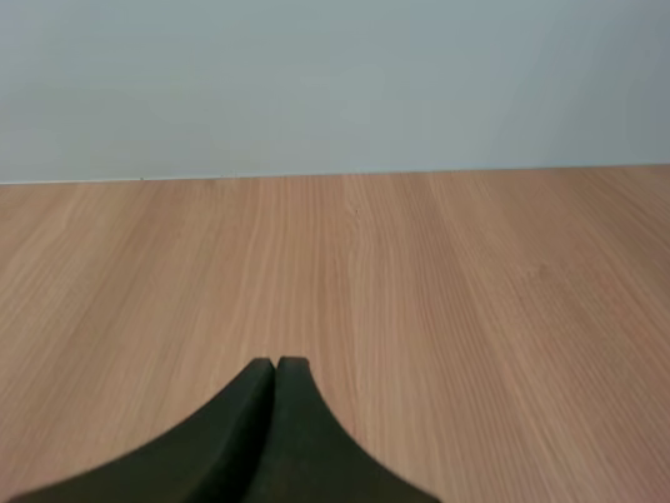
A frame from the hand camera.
From the viewpoint of this photo, the spot at (x=345, y=244) is 379 mm away.
The estimated depth of the spot at (x=390, y=247) from the camera is 375 mm.
The spot at (x=559, y=214) is at a depth of 410 mm.
Along the camera's viewing axis, the spot at (x=268, y=263) is 361 mm out.
The spot at (x=640, y=38) sits 416 mm from the camera.
Between the spot at (x=90, y=83) and the spot at (x=345, y=244), the distance is 272 mm.
